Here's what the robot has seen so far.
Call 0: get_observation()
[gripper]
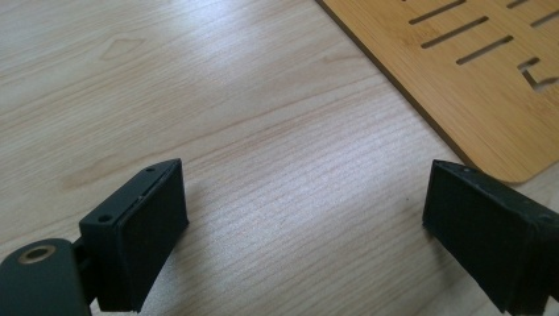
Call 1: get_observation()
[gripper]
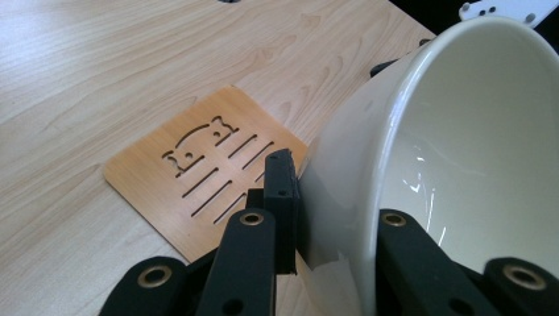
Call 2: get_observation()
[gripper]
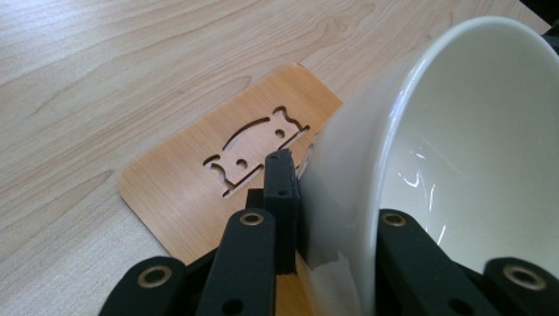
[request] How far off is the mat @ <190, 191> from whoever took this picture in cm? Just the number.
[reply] 14.1
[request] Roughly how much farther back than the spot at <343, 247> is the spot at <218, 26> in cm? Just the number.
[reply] 13.2
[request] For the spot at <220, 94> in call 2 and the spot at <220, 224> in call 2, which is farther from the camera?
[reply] spot at <220, 94> in call 2
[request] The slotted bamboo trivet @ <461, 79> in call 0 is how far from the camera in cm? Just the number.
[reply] 12.1
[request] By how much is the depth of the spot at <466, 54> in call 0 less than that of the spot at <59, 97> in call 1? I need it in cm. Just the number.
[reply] 9.4
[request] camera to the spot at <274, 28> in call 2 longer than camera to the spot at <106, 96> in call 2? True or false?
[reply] true
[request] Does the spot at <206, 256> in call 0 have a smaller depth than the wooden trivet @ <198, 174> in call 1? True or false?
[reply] true
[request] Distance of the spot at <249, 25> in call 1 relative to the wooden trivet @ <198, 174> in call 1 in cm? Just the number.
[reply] 20.4
